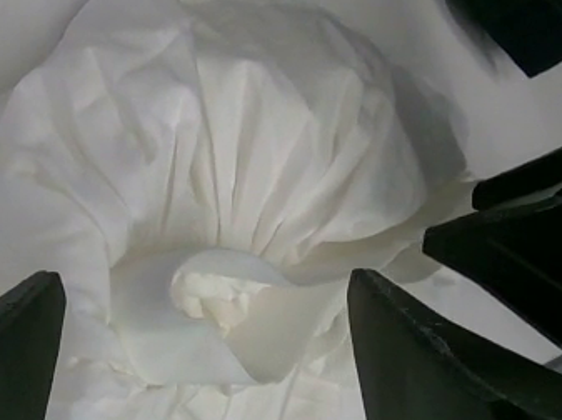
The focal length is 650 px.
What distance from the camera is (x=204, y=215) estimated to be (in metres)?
0.254

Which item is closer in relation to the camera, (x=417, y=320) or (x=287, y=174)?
(x=417, y=320)

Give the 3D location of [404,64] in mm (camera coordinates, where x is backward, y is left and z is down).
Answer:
(-425, -77, -93)

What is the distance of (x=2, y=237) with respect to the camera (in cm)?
21.7

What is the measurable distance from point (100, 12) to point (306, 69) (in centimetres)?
9.7

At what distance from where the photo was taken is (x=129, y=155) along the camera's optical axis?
0.736 ft

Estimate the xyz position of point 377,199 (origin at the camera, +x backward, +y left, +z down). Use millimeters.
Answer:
(-293, -42, -5)

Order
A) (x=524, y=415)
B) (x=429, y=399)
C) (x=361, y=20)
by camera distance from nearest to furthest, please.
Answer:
(x=524, y=415) → (x=429, y=399) → (x=361, y=20)

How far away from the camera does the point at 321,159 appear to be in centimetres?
27.5

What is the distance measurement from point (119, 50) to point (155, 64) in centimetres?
1.5

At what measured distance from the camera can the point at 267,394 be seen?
332mm

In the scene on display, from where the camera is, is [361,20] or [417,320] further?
[361,20]

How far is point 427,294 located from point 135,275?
0.744 ft

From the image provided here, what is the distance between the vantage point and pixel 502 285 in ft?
0.866

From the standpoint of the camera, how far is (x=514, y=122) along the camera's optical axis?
45.7 centimetres

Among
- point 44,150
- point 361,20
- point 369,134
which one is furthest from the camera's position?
point 361,20

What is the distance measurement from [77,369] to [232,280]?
0.076 metres

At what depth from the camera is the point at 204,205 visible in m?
0.254

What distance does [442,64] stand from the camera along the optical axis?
438 millimetres

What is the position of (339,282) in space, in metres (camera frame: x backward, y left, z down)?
(-0.283, -0.024, 0.031)

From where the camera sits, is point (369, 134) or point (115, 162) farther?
point (369, 134)

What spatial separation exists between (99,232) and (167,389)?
0.252ft

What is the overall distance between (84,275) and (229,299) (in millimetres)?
89
